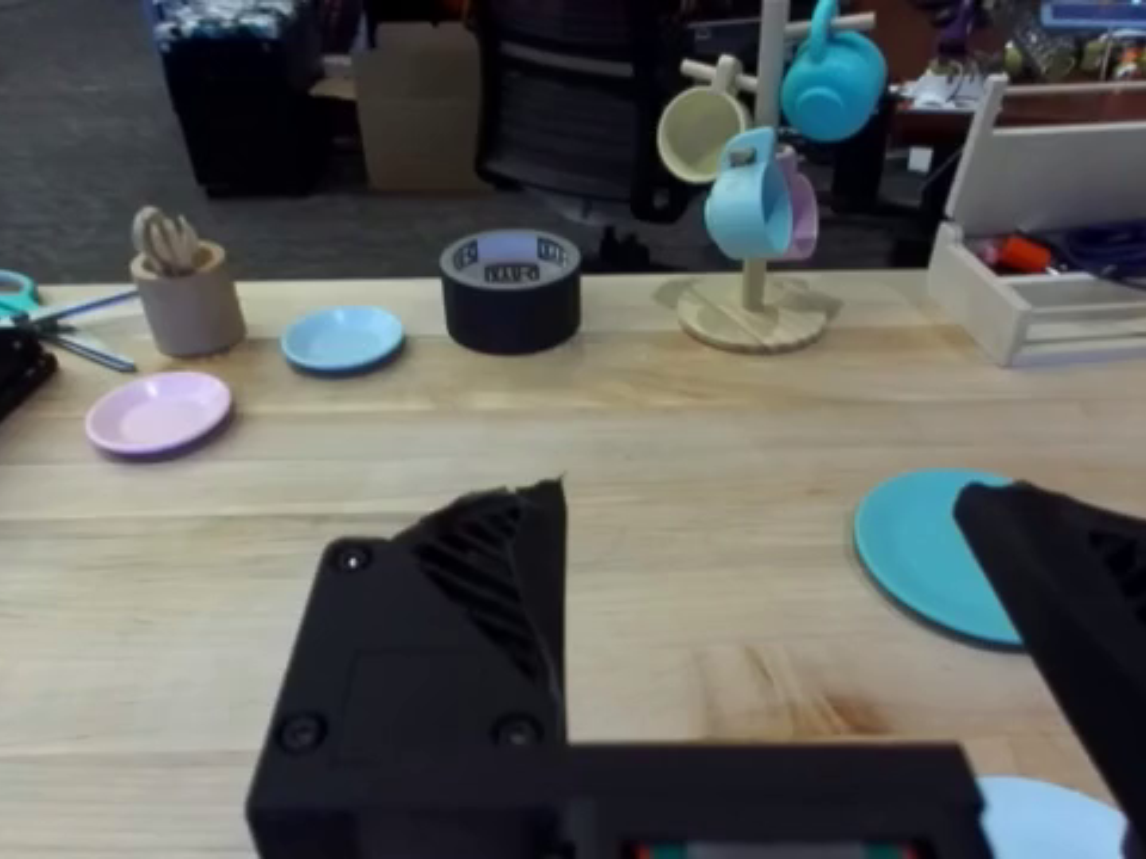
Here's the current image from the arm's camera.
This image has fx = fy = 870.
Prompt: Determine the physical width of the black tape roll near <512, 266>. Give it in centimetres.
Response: 8.7 cm

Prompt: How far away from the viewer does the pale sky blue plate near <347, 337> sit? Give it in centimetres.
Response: 58.7 cm

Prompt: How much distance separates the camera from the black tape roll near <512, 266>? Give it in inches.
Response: 23.0 in

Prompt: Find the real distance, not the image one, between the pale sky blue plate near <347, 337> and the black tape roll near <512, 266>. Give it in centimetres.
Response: 12.1 cm

